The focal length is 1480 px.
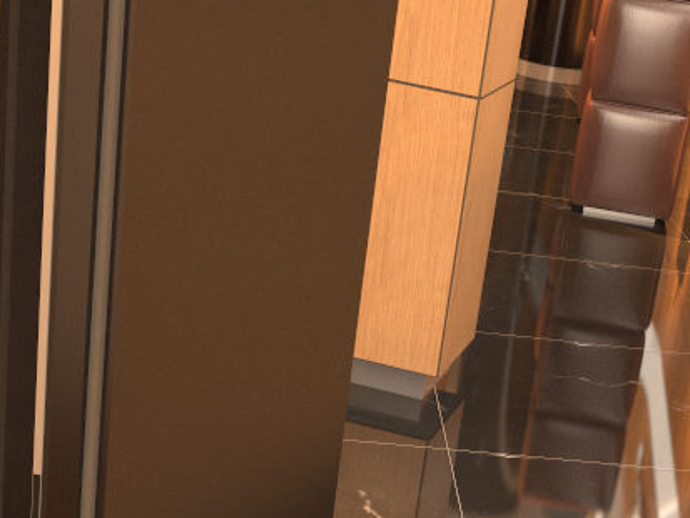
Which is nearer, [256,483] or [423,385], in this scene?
[256,483]

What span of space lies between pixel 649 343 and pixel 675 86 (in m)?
1.79

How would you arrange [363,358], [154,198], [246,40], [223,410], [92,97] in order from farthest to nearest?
1. [363,358]
2. [223,410]
3. [246,40]
4. [154,198]
5. [92,97]

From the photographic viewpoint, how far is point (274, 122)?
2.84 feet

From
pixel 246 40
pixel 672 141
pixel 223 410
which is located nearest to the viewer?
pixel 246 40

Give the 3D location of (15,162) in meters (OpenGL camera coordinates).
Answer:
(-0.14, 0.04, -0.65)

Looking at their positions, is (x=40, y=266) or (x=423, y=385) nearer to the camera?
(x=40, y=266)

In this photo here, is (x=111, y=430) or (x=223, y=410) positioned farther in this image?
(x=223, y=410)

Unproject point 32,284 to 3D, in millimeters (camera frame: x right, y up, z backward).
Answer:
(-139, -13, -689)

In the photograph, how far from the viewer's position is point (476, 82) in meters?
4.09

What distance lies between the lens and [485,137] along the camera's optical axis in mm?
4248

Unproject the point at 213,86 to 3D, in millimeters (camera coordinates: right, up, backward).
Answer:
(-66, 87, -773)

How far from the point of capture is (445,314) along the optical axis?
4.29 meters

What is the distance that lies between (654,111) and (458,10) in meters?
2.79

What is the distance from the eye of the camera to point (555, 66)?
32.9 feet

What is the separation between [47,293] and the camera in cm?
71

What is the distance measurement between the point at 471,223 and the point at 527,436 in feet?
2.11

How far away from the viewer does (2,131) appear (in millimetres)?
625

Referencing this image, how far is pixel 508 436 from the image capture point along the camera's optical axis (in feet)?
13.9

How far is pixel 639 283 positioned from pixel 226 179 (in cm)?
521

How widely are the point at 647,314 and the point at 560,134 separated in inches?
121

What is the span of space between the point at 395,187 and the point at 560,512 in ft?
3.45

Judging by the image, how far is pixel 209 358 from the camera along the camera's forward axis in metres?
0.84
